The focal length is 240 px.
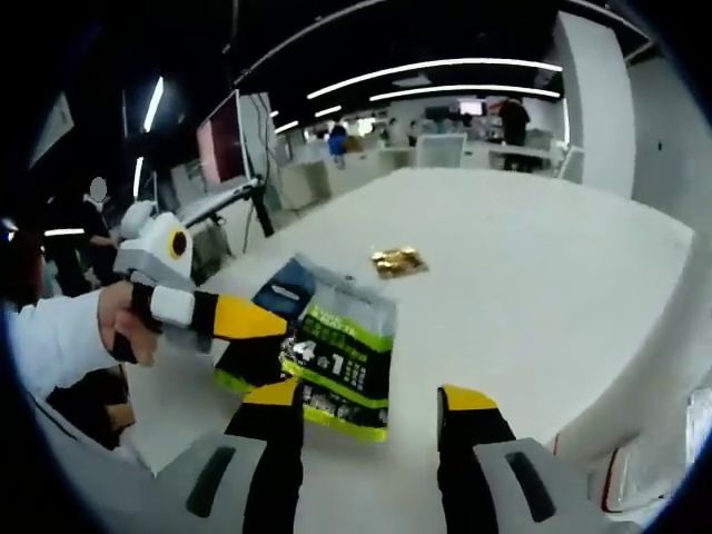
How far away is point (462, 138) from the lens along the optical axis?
146.1 centimetres

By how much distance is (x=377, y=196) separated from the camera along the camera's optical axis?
0.62 metres

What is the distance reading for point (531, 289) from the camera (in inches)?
8.65

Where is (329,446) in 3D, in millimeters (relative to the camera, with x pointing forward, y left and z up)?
(132, 28, -118)

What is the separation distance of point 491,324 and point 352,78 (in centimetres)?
501.3

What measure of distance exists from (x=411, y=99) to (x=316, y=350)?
4854 millimetres

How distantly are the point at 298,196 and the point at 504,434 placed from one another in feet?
12.26

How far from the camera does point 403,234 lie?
1.270 ft

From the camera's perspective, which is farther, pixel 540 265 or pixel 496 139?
pixel 496 139

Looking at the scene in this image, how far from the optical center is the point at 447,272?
0.28 metres

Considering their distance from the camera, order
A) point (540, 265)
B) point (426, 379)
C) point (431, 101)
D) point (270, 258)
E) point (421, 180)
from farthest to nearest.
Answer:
point (431, 101)
point (421, 180)
point (270, 258)
point (540, 265)
point (426, 379)

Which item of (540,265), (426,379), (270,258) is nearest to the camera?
(426,379)

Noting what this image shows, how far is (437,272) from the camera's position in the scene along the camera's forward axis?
28.0 cm

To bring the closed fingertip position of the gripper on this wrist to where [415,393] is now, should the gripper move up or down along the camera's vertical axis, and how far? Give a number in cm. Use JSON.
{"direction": "down", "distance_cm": 3.1}

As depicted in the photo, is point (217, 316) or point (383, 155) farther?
point (383, 155)

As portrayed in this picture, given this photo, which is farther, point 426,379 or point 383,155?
point 383,155

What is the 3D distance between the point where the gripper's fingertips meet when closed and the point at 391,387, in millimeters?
48

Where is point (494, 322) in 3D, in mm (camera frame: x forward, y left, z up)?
(198, -117, -42)

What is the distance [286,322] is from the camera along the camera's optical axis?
0.15 meters

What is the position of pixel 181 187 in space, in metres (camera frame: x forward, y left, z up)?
(3.174, 3.608, 1.731)

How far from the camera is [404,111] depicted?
366.2 cm

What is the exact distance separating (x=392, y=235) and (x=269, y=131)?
4275 millimetres

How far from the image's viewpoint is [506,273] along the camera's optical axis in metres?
0.25

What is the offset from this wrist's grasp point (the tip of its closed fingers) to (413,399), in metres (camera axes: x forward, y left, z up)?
(0.026, -0.020, -0.034)

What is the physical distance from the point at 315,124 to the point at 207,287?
194.89 inches

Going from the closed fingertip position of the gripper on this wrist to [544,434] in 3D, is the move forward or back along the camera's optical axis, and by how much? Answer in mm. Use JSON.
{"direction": "back", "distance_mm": 28}

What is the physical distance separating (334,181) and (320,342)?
2.87m
